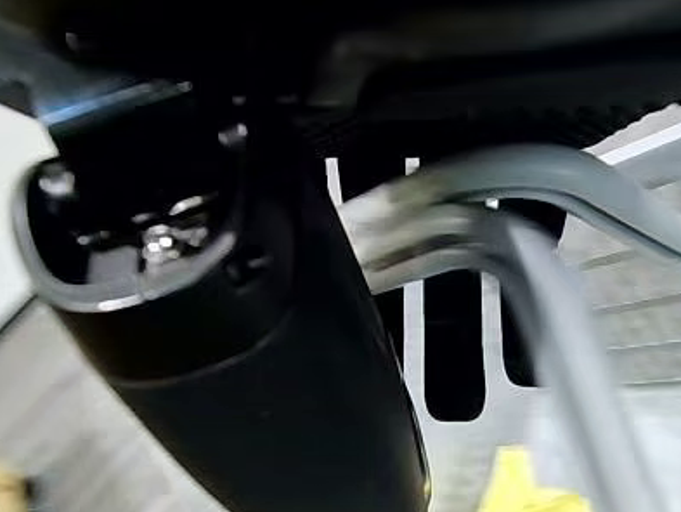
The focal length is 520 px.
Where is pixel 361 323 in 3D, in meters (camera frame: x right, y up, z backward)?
(0.003, -0.009, -0.065)

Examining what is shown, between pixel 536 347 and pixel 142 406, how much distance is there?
0.206ft

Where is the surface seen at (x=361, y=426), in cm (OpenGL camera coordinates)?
(0.3, -2.2, -6.7)

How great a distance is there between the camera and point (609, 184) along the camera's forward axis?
8.8 centimetres

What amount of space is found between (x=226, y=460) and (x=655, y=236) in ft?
0.315

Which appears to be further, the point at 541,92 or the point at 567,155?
the point at 567,155

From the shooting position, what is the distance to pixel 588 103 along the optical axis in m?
0.058

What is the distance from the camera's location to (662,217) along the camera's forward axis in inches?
4.11

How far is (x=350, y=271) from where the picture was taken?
6.5 cm

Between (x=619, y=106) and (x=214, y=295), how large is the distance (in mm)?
50

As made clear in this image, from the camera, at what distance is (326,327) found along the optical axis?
6.1 cm

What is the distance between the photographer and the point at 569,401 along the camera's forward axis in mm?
83

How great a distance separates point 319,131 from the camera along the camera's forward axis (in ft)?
0.213

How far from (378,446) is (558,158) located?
0.168 ft

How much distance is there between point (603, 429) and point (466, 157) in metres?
0.052

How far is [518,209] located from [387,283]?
27 mm

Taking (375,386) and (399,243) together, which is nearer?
(375,386)

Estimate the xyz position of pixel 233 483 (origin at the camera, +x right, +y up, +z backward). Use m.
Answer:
(-0.014, -0.030, -0.069)

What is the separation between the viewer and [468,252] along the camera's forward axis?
0.086 m

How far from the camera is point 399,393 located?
2.83 inches

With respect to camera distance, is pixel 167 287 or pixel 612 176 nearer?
pixel 167 287
